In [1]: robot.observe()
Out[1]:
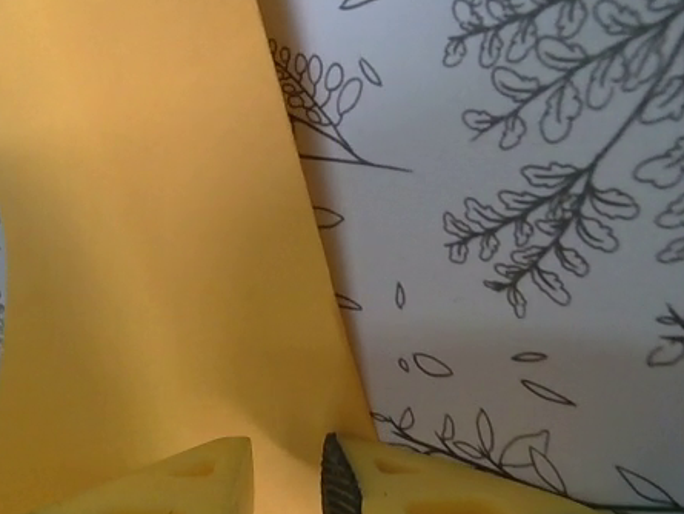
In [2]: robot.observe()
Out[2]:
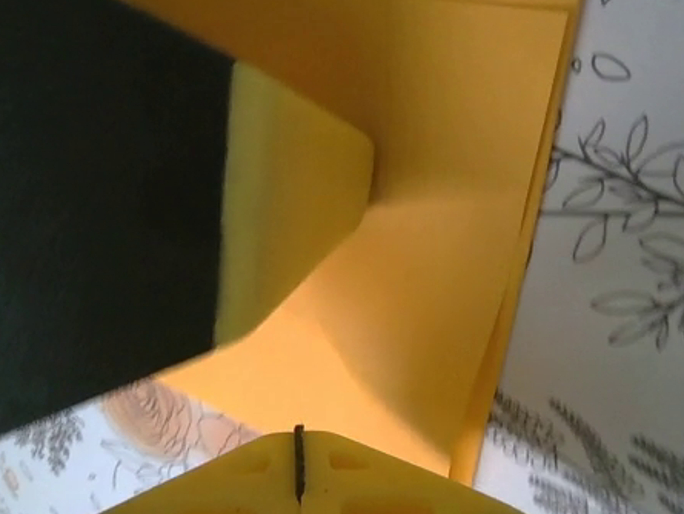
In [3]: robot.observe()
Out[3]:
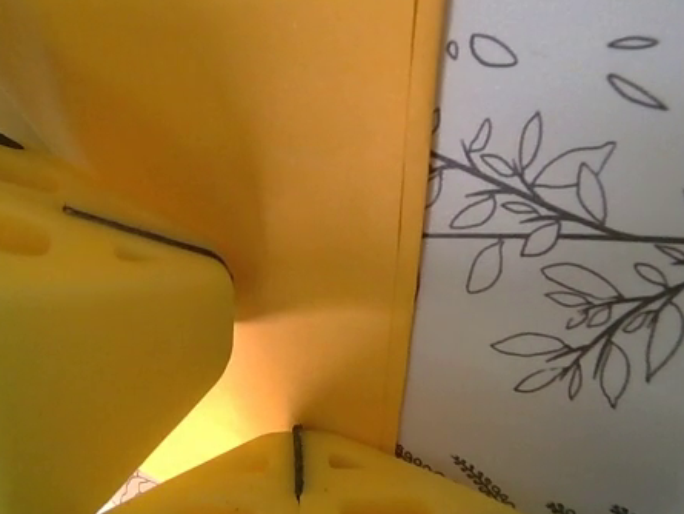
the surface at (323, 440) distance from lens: 0.087 m
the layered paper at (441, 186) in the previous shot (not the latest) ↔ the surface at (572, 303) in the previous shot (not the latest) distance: 0.026 m
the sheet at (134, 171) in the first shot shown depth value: 0.097 m
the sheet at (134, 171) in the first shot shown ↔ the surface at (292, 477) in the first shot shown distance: 0.057 m
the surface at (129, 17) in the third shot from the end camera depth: 0.086 m
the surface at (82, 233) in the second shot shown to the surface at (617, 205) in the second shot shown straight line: 0.070 m
